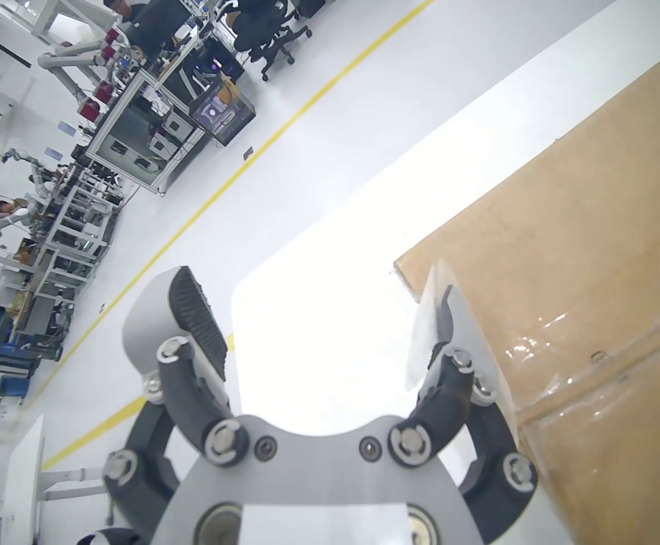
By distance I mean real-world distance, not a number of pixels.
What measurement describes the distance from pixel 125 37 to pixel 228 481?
385.2cm

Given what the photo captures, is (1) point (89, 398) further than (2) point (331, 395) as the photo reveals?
Yes

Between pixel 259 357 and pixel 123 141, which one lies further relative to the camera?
pixel 123 141

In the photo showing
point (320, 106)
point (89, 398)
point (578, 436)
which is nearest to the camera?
point (578, 436)

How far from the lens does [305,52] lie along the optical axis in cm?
230.5

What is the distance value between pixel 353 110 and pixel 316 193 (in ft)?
2.07

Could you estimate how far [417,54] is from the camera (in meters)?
1.43

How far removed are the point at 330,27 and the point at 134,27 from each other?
1940 millimetres

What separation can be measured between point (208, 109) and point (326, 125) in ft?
4.55

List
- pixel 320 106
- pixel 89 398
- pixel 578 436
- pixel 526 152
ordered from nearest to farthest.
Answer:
pixel 578 436 < pixel 526 152 < pixel 320 106 < pixel 89 398

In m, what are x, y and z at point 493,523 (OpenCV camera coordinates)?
(0.044, 0.063, 0.056)

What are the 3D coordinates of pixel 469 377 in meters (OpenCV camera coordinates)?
(0.049, 0.033, 0.079)

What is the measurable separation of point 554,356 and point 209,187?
270.0 centimetres

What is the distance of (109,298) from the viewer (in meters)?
2.94

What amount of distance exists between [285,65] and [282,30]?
0.38m

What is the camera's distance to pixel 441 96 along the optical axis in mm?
1222

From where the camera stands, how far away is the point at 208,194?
2329 mm

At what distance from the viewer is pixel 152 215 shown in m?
3.06

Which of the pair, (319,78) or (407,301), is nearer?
(407,301)

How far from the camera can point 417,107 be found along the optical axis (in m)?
1.28

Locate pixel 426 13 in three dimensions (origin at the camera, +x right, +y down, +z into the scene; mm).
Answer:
(717, -1788, 1535)

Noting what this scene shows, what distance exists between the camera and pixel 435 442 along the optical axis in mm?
63

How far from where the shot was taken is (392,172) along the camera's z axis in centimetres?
42.8
